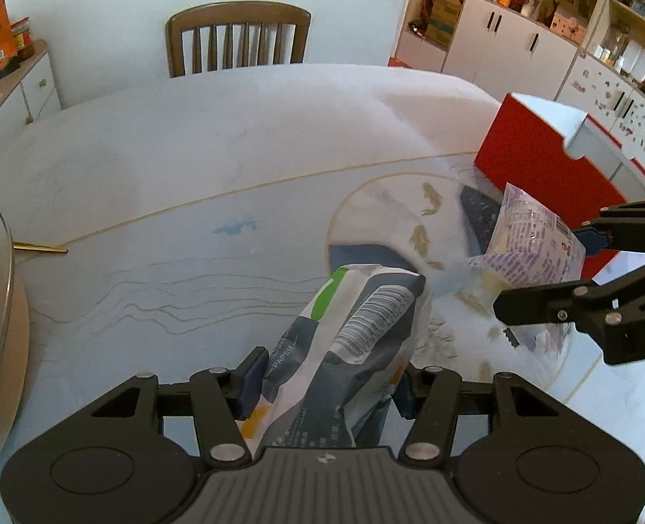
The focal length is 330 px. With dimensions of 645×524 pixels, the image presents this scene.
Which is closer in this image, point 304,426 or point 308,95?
point 304,426

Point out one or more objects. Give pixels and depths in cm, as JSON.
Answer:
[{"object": "gold utensil", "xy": [41, 248], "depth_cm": 21.5}, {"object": "wooden chair", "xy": [238, 39], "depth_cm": 93.7}, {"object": "red open-top box", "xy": [547, 166], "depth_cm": 29.0}]

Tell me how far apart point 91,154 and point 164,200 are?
0.149 m

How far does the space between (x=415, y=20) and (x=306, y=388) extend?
332.2 centimetres

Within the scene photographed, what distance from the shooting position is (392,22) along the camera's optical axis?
1103 millimetres

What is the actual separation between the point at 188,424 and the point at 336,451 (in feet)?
0.483

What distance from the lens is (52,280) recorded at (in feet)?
0.674

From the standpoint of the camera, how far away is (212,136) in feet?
1.117

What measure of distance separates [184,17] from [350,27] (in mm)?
641

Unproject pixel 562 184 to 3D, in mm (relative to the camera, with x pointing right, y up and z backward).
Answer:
(253, 85, -278)

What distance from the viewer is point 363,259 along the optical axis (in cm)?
26.2

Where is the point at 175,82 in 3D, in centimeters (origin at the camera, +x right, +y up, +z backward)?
(-22.6, 28.0, -42.4)

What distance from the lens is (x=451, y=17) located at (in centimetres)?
201.6

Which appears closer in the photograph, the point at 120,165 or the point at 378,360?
the point at 378,360

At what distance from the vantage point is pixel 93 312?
19.8cm

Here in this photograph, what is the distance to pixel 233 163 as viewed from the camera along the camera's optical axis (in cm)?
31.4

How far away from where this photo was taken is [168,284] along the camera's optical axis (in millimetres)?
222

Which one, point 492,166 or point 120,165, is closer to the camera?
point 120,165
